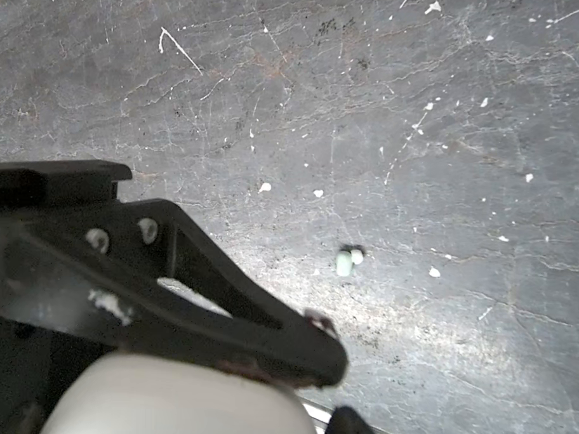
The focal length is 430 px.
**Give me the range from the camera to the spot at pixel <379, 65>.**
Looks like 385 millimeters.

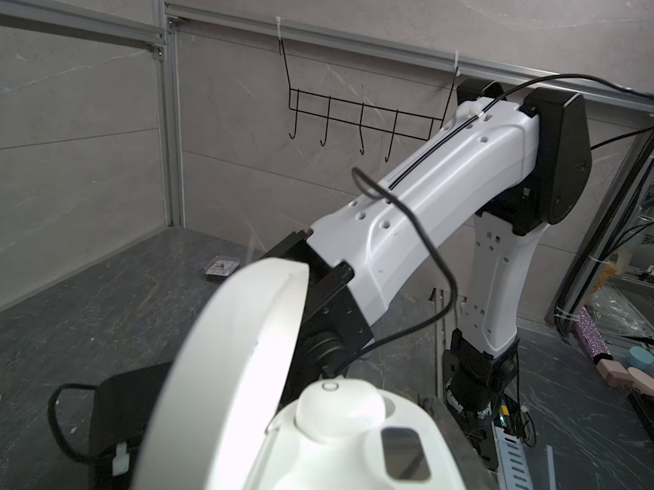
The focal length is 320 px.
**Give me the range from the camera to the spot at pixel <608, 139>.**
Looks like 554 millimeters.

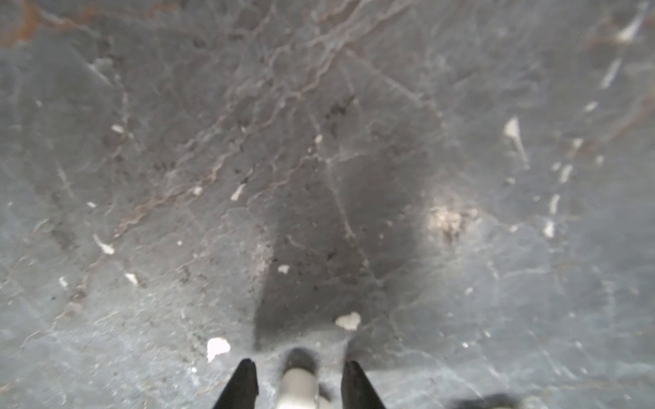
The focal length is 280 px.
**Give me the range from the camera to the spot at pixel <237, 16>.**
Looks like 60 millimeters.

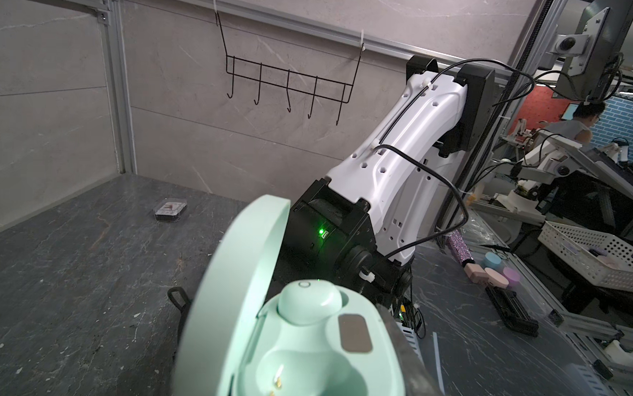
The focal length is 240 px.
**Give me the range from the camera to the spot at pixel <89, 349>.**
Looks like 361 millimeters.

